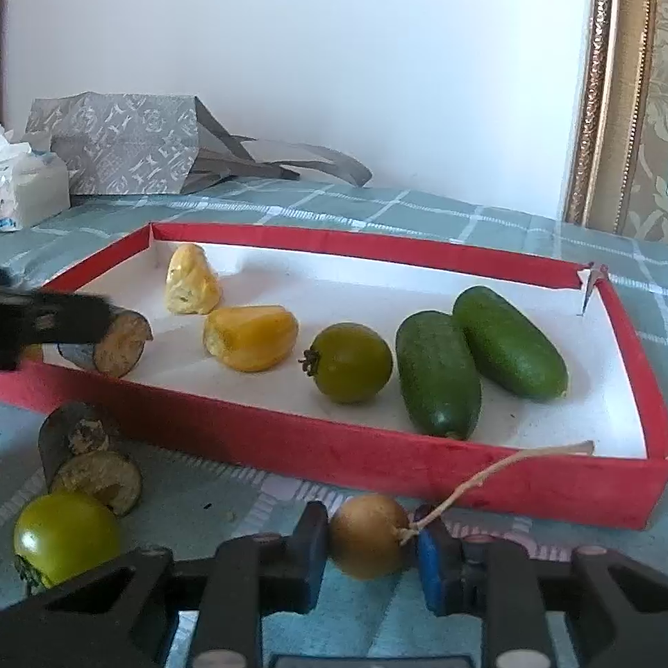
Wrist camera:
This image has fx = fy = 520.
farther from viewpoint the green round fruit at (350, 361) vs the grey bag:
The grey bag
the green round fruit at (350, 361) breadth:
1.4 inches
